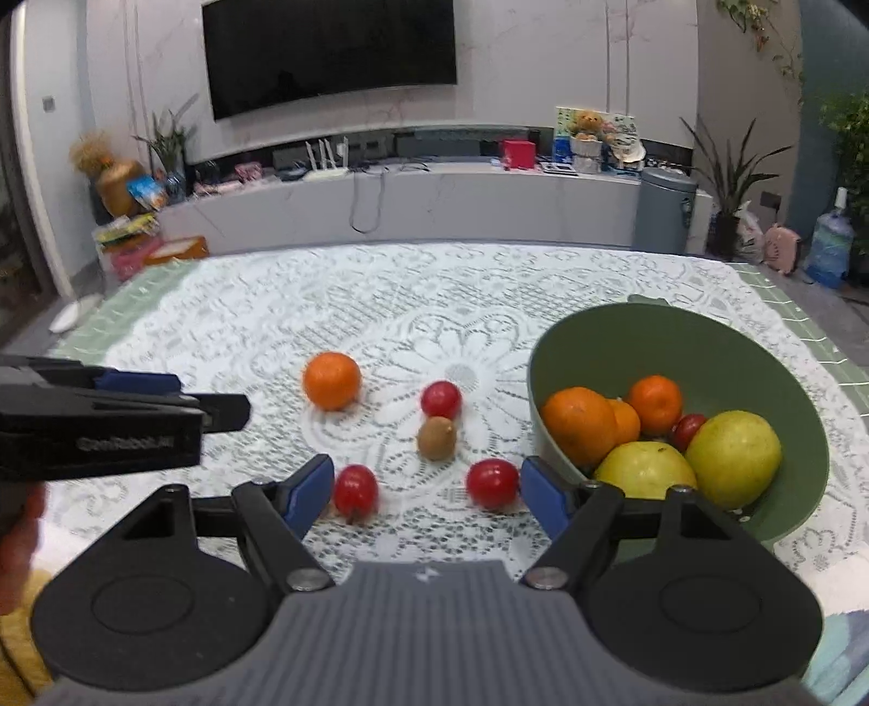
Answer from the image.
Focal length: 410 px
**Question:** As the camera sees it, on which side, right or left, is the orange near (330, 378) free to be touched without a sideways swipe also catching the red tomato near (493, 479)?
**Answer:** Left.

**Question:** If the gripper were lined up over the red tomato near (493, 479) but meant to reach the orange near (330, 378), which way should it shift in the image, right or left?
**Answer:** Left.

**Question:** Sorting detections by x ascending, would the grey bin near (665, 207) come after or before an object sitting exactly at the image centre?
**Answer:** After.

